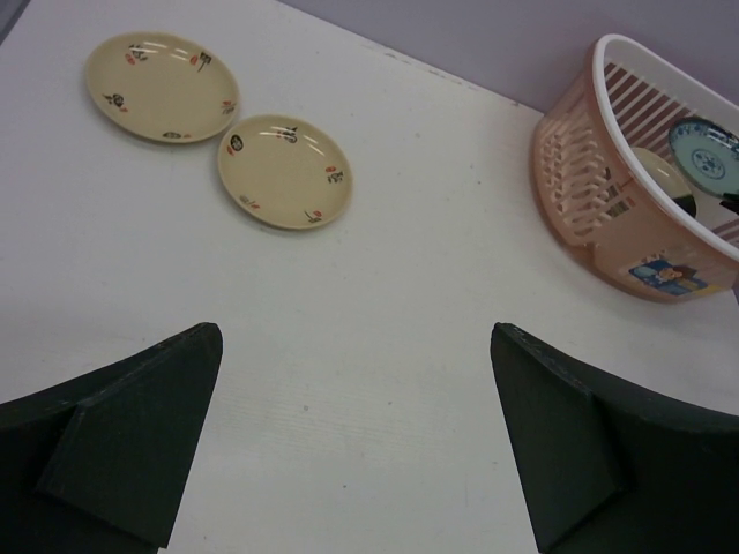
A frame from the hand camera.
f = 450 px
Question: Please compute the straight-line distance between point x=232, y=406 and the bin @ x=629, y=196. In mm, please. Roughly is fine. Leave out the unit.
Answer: 473

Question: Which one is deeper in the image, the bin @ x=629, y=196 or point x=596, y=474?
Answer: bin @ x=629, y=196

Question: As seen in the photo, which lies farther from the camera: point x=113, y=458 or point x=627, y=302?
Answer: point x=627, y=302

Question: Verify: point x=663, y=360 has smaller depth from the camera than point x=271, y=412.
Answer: nope

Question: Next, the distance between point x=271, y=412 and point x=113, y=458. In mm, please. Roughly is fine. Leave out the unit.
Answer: 319

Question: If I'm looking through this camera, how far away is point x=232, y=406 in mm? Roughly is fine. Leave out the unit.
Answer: 386

